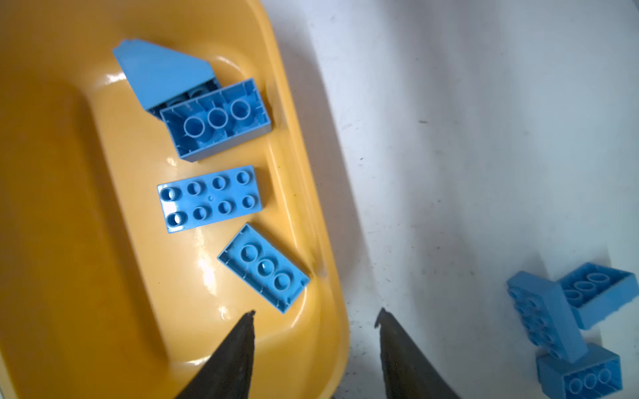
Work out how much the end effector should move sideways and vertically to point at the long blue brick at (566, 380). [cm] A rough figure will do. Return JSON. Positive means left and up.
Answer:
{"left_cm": -23, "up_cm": -14}
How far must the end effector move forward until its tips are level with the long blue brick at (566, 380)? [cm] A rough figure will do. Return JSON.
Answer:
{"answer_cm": 5}
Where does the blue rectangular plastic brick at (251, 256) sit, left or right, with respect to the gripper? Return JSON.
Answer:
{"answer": "left"}
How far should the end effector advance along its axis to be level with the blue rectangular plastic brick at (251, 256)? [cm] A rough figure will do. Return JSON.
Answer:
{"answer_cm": 7}
